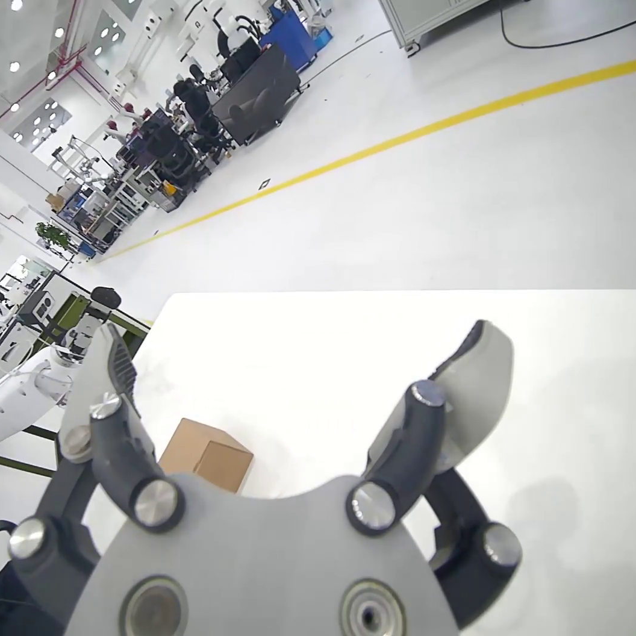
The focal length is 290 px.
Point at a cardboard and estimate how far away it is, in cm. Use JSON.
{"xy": [199, 449], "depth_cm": 36.4}
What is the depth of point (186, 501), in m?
0.056
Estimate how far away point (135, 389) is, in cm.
72.7
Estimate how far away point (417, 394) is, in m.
0.076
